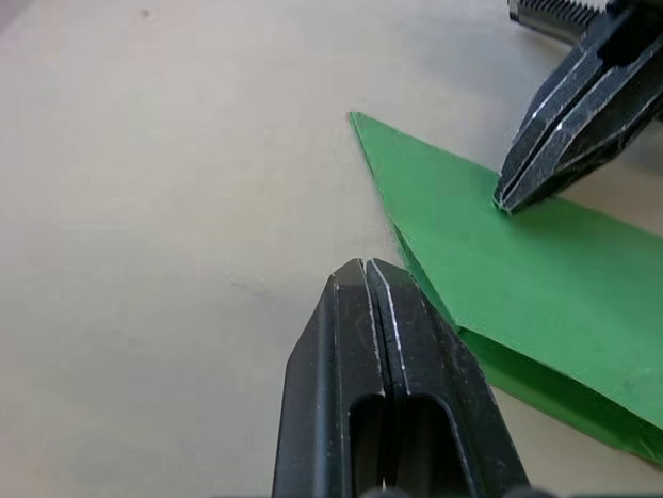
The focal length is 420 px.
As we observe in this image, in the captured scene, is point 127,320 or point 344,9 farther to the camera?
point 344,9

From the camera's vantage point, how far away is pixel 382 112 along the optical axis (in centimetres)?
14.9

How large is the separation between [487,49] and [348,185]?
0.09 meters

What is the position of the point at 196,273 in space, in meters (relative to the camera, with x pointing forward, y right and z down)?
(0.123, -0.039, 0.007)

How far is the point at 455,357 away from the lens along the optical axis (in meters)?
0.07

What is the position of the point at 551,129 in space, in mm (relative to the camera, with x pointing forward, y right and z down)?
(123, 65, -35)

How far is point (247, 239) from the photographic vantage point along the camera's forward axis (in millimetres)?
128

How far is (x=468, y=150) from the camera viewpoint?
0.461ft

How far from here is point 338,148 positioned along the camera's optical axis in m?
0.14

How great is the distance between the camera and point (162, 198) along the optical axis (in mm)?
135

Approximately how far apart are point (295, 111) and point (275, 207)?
0.04 meters

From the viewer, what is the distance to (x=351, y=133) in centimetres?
14.5

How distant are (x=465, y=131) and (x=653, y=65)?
0.05 m

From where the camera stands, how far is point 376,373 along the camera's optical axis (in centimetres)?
6.1

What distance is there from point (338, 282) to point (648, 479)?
91 millimetres

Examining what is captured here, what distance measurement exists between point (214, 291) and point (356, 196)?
0.171 feet

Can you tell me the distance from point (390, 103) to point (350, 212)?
0.157ft

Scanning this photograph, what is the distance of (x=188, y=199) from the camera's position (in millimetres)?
134

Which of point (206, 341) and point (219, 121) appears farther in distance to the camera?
point (219, 121)

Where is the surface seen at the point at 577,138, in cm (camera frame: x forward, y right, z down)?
(11.8, 7.0, -3.1)

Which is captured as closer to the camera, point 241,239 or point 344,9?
point 241,239
